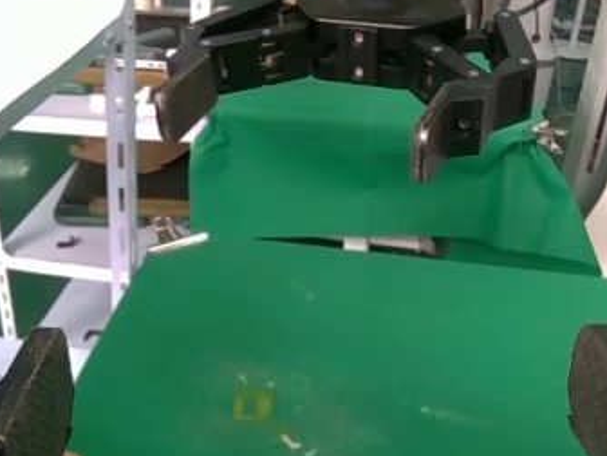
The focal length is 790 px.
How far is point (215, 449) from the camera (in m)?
0.63
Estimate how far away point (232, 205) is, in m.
1.41
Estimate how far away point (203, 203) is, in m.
1.41
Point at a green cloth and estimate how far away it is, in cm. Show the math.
Pixel: (302, 149)
Edges: (194, 151), (568, 188)
Apparent span = √((568 − 194)² + (188 − 151)²) = 376 px
Real span ≈ 62.7 cm
Distance = focal length × real span / apparent span = 790 × 62.7 / 376 = 131.7 cm
